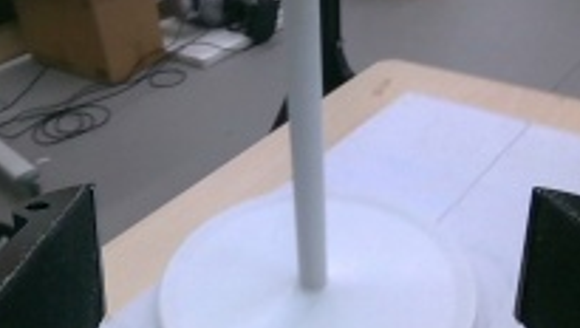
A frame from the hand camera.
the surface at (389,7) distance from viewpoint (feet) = 9
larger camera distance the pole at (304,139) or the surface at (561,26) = surface at (561,26)
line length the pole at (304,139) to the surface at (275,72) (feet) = 6
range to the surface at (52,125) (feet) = 7
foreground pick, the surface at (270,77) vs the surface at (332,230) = surface at (332,230)
